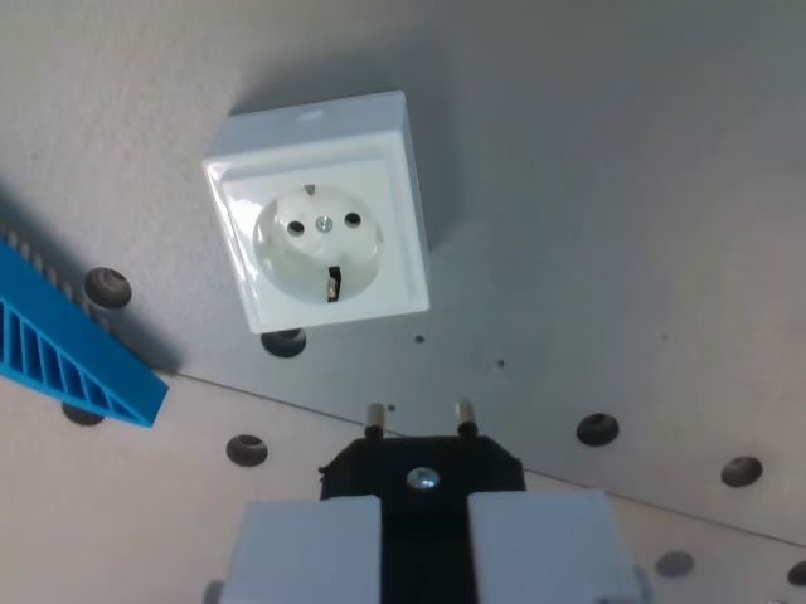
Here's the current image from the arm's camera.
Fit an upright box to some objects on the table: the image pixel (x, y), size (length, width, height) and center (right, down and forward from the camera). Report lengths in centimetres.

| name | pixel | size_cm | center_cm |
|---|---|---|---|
| white power socket | [319, 206] | [6.2, 6.1, 5.1] | [-2.4, -3.2, 25.6] |

